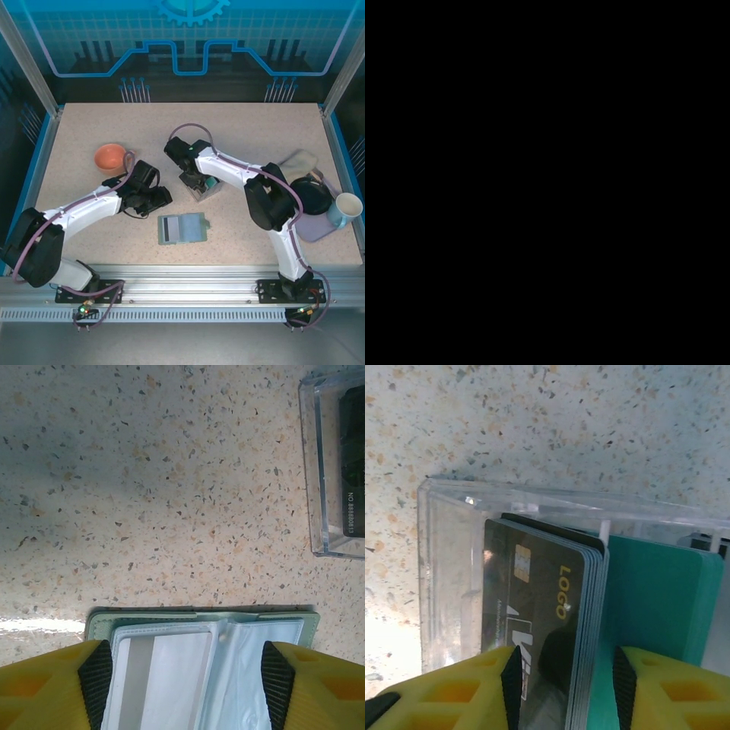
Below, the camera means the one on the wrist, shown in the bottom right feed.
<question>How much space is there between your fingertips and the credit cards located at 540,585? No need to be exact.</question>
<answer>Around 3 centimeters to the credit cards located at 540,585.</answer>
